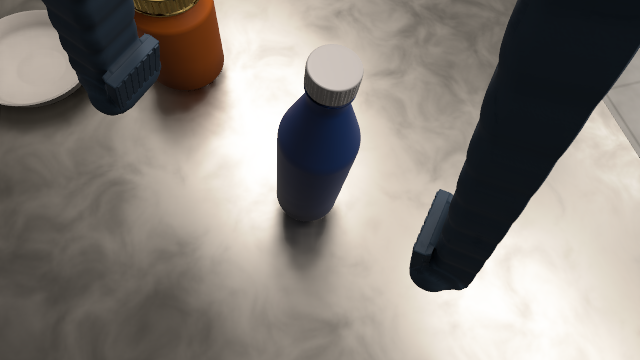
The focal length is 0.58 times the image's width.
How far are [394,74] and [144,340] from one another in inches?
16.33

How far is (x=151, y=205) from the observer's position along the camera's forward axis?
0.397 meters

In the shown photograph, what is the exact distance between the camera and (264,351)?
0.358 m

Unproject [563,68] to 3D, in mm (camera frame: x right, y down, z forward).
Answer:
(46, -21, 71)

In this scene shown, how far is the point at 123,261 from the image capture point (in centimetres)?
37.4

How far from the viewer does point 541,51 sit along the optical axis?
0.071m

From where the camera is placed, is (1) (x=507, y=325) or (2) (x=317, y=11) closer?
(1) (x=507, y=325)

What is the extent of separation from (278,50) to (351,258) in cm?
28.1

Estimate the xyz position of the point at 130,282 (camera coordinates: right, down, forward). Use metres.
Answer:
(-0.185, 0.100, 0.367)

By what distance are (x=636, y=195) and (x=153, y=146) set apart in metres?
0.583

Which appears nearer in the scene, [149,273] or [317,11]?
[149,273]

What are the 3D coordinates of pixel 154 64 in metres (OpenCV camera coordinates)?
(-0.100, -0.070, 0.228)

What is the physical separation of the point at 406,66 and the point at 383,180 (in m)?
0.171

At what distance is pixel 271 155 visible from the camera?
17.07 inches

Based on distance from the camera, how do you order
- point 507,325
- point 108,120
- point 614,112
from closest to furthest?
point 507,325
point 108,120
point 614,112

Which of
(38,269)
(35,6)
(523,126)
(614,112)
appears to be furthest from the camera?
(614,112)

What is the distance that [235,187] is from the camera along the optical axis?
0.415 m

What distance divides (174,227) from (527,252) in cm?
38.7

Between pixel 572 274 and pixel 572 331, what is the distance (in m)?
0.061

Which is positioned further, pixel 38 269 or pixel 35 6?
pixel 35 6

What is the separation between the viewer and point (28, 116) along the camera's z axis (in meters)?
0.419

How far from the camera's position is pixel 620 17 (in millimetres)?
60

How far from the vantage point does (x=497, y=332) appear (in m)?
0.388
